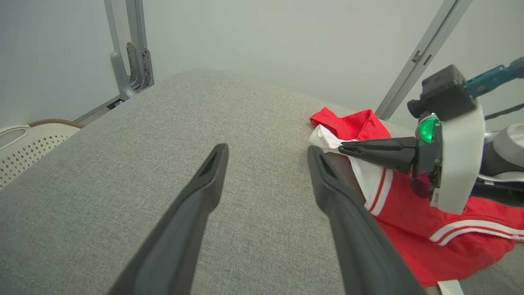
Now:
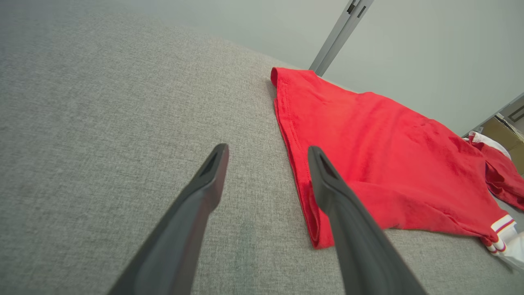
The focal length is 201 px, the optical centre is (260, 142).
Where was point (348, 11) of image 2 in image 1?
[413, 60]
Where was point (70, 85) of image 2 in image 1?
[219, 127]
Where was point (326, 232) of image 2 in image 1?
hidden
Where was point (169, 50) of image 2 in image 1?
[267, 106]
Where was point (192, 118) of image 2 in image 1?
[281, 149]
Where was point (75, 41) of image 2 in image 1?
[218, 103]
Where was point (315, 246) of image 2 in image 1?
hidden
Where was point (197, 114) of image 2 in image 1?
[284, 147]
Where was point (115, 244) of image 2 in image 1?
[244, 208]
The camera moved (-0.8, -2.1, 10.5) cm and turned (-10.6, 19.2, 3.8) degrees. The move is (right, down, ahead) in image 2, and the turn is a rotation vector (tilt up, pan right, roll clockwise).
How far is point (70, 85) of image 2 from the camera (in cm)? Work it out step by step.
Match in image 1: (219, 127)
Lens distortion: too large to triangulate
Estimated depth ≈ 15.6 cm
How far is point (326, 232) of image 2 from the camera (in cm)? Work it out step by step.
Match in image 1: hidden, so can't triangulate
Estimated depth ≈ 14.9 cm
